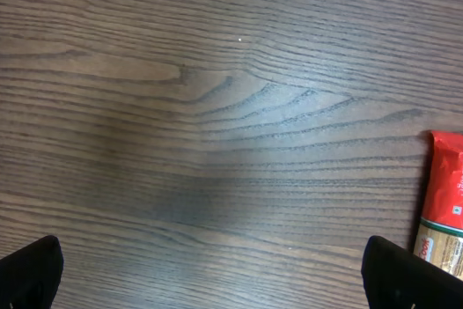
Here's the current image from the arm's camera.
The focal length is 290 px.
left or right for the packet
=> right
